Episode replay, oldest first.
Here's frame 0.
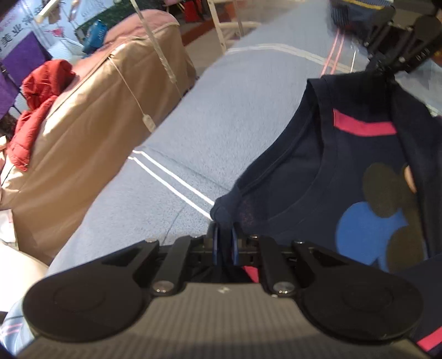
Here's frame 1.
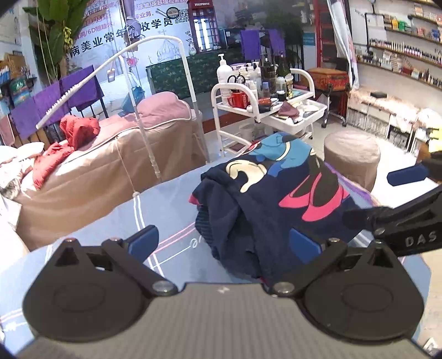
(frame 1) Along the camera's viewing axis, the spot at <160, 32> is 113.1 in out.
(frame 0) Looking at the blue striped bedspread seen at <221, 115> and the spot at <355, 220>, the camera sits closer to the spot at <355, 220>.
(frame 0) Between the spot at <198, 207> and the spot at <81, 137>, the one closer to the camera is the spot at <198, 207>.
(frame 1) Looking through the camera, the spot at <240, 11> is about 110.3 in away.
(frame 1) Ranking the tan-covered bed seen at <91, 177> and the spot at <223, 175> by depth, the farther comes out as the tan-covered bed seen at <91, 177>.
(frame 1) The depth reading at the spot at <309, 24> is 76.6 in.
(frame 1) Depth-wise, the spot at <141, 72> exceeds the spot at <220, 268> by 106.7 in.
